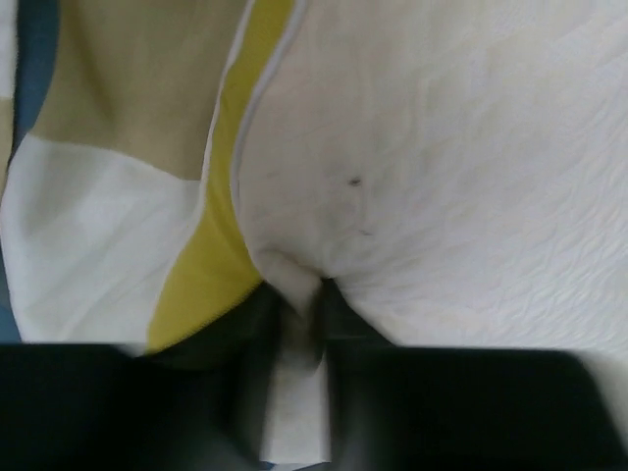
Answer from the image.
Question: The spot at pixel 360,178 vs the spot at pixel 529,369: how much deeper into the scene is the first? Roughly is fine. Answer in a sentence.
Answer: The spot at pixel 360,178 sits deeper in the scene than the spot at pixel 529,369, by 9 centimetres.

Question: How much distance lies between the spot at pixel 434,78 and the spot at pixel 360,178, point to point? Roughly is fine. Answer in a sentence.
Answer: The distance separating the spot at pixel 434,78 and the spot at pixel 360,178 is roughly 4 centimetres.

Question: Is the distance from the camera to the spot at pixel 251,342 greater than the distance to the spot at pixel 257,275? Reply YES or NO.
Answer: NO.

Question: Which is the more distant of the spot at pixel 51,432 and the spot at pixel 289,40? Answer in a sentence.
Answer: Between the spot at pixel 289,40 and the spot at pixel 51,432, the one that lies farther from the camera is the spot at pixel 289,40.

